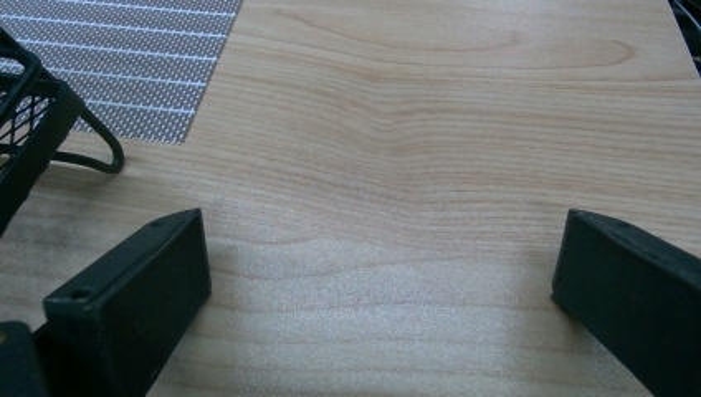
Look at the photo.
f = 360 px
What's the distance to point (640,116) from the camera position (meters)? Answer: about 0.122 m
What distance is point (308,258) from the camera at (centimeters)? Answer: about 10.0 cm
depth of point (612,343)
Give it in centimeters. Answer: about 7.2 cm
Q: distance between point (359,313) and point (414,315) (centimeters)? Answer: about 1.4 cm
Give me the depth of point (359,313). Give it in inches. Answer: about 3.7 in
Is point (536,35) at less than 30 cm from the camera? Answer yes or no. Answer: yes
